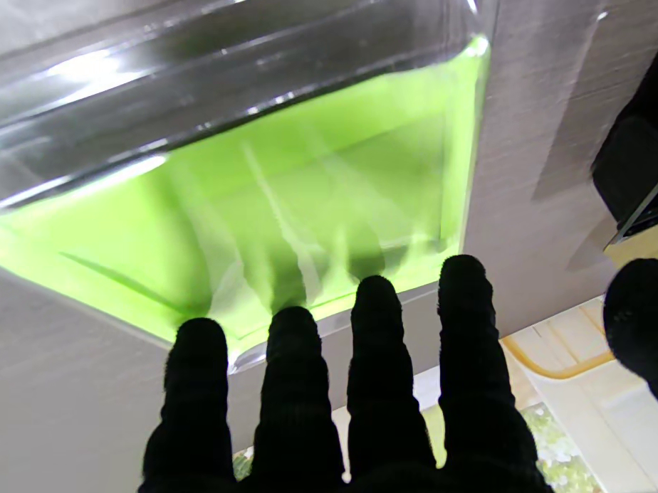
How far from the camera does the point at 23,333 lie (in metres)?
0.15

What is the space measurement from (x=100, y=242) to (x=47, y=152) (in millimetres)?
28

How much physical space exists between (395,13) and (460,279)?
0.239ft

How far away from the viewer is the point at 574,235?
0.896 feet

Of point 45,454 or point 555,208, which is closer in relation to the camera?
point 555,208

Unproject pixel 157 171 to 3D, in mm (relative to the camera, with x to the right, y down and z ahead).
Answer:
(-40, -18, 95)

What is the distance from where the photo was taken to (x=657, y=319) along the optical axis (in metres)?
0.07

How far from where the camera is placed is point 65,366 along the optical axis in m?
0.18

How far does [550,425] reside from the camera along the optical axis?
0.39 metres

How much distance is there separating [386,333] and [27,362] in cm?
15.0

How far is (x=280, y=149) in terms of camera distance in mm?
102

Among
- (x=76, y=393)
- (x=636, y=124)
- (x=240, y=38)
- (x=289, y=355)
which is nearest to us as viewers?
(x=240, y=38)

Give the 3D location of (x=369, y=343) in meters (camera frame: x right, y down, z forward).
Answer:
(0.012, 0.029, 0.114)

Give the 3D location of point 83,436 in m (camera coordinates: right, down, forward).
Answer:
(-0.151, 0.117, 0.251)

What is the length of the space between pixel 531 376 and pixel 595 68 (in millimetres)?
389

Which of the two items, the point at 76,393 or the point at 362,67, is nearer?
the point at 362,67

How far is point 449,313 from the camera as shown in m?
0.11

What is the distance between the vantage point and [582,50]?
0.13 metres

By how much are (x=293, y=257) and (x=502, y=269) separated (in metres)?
0.20

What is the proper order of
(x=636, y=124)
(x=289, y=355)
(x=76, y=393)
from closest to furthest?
(x=289, y=355), (x=636, y=124), (x=76, y=393)

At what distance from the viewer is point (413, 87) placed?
0.324ft

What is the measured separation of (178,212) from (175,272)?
0.084 feet

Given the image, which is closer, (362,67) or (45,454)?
(362,67)
